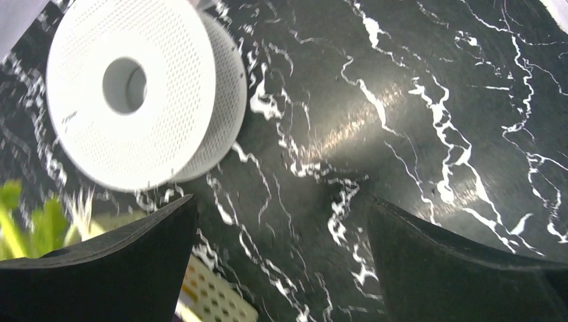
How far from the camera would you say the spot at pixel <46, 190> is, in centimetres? 40.7
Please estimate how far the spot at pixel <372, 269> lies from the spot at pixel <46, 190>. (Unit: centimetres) 44.6
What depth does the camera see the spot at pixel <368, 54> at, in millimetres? 272
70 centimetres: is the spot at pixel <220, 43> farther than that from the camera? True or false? false
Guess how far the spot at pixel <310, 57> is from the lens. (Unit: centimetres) 28.7
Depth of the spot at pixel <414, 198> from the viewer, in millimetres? 270
